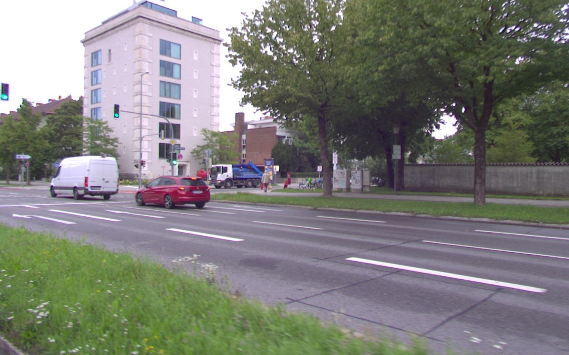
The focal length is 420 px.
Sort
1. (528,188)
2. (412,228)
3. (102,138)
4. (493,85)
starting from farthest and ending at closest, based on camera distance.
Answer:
(102,138) → (528,188) → (493,85) → (412,228)

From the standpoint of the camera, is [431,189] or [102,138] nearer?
[431,189]

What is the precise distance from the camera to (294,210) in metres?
19.5

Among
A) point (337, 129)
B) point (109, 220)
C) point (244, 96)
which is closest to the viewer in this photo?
point (109, 220)

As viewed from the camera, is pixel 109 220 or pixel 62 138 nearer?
pixel 109 220

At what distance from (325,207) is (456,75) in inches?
345

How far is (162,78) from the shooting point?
5907 cm

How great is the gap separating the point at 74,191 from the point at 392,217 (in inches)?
775

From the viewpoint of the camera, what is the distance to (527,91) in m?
18.6

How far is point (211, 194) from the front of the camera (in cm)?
1889

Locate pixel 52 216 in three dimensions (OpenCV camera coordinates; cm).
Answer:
(-807, 134, 1532)

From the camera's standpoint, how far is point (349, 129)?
34736mm

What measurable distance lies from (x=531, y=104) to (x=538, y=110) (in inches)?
83.6

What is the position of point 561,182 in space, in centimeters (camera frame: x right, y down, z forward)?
(1650, 34, 2399)

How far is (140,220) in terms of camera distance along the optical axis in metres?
14.2

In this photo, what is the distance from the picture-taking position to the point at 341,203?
20.1 metres

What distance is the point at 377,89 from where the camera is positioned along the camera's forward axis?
1904 cm

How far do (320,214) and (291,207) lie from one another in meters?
3.83

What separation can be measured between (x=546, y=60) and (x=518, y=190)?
14.5 meters

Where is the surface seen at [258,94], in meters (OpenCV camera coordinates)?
(-1.24, -3.95, 20.50)

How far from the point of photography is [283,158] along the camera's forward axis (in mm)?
71851

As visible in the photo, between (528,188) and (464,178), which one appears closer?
(528,188)

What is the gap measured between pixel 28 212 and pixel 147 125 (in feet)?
139
